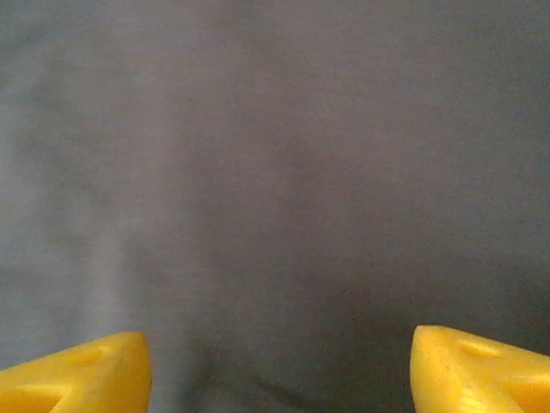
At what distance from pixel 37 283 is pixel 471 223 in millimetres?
141

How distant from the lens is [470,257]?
13.4 cm

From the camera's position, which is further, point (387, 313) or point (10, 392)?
point (387, 313)

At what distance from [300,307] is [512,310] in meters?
0.06

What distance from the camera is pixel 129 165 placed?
0.557 ft

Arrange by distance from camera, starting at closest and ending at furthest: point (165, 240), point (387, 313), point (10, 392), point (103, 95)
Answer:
point (10, 392)
point (387, 313)
point (165, 240)
point (103, 95)

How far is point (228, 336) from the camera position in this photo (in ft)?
0.47

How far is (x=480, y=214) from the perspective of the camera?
0.447 feet

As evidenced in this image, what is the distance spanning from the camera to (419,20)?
0.16 meters

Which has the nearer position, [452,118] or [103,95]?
[452,118]

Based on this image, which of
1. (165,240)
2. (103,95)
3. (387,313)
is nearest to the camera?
(387,313)

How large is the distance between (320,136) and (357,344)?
6.3 centimetres

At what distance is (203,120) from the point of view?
16.7cm

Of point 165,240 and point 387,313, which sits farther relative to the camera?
point 165,240

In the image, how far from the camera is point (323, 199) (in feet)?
0.49

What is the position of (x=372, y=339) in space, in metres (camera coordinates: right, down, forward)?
(0.026, 0.036, 0.135)

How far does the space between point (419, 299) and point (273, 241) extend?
4.5cm

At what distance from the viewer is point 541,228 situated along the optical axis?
0.432 ft

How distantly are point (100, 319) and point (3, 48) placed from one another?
0.414 ft

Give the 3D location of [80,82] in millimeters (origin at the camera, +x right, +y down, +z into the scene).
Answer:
(-75, -48, 185)

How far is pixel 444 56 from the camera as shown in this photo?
151 mm

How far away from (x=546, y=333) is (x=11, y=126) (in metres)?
0.19

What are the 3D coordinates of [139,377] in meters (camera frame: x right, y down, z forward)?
(-0.025, 0.031, 0.090)
